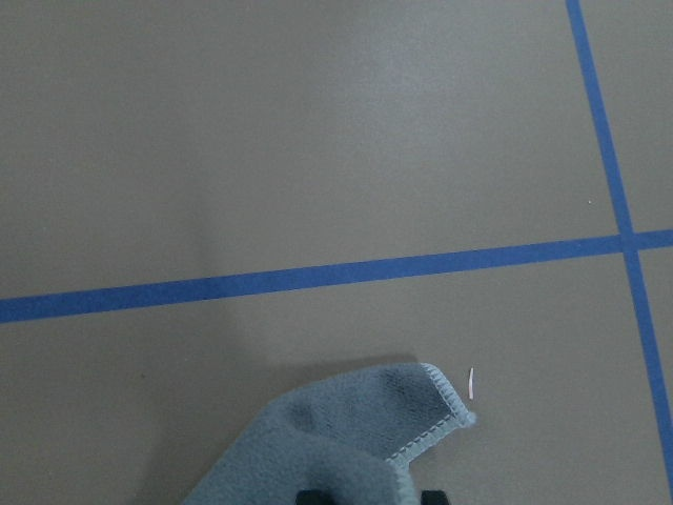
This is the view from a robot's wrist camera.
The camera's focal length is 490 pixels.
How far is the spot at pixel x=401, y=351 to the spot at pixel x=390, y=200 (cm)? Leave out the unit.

7.7

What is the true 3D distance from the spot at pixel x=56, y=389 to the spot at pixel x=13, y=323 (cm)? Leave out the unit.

3.4

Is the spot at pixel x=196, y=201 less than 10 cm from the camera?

nope

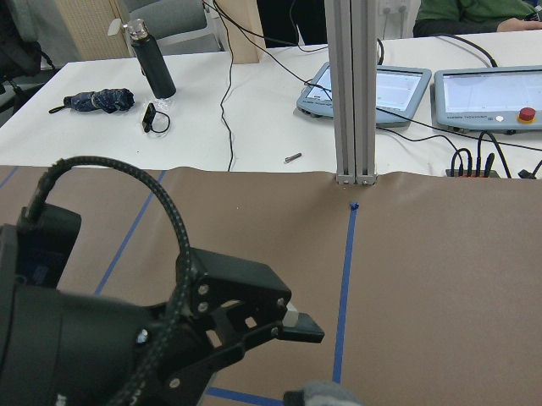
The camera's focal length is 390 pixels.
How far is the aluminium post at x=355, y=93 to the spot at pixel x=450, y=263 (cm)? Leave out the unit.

28.1

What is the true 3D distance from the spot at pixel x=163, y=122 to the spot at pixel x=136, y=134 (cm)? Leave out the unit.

8.2

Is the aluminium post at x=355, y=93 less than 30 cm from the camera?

nope

